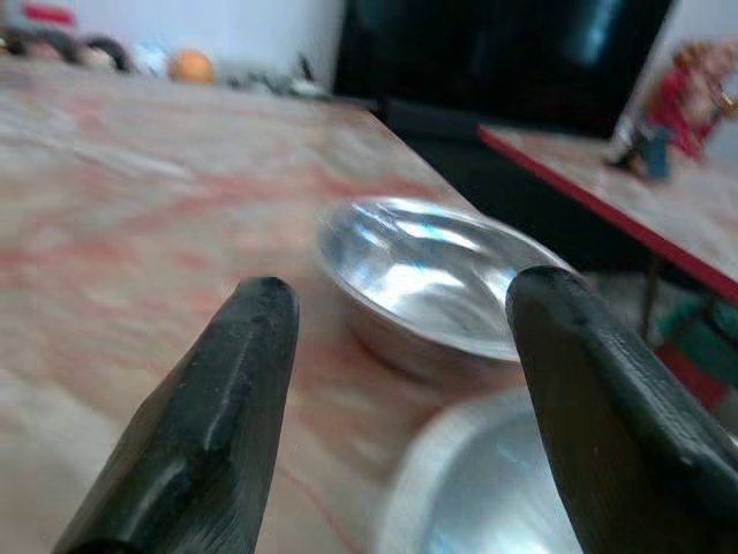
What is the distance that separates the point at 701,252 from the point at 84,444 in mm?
565

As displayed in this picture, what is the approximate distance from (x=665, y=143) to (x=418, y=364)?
0.719 m

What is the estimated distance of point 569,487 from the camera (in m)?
0.076

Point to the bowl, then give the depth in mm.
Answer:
(428,278), 287 mm

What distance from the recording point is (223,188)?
39.0 cm

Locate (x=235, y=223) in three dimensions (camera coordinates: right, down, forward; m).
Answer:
(-0.101, -0.040, 0.342)

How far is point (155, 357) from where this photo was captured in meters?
0.213

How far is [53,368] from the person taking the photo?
196 millimetres

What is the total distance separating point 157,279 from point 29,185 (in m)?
0.154

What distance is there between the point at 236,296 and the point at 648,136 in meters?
0.813

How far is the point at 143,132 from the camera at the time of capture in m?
0.471

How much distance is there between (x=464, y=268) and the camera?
291mm

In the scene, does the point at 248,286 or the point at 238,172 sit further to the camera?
the point at 238,172

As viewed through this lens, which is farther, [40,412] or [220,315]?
[40,412]

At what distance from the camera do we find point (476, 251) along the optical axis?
294mm

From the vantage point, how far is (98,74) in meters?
0.665

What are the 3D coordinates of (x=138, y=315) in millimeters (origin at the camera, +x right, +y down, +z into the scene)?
(-119, 19, 235)

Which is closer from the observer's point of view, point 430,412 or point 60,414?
point 60,414
